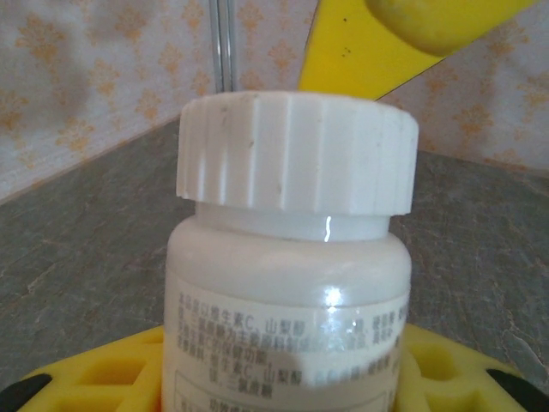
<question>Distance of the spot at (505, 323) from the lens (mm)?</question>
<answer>278 millimetres.</answer>
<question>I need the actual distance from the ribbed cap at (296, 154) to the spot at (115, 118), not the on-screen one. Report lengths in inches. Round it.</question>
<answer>22 inches.</answer>
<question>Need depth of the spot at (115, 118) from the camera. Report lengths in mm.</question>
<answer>529 millimetres.</answer>
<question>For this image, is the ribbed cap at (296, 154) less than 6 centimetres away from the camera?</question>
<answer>Yep.</answer>
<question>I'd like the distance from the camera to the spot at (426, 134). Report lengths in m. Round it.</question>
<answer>0.60 metres.</answer>
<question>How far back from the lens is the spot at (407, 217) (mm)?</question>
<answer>394 millimetres.</answer>
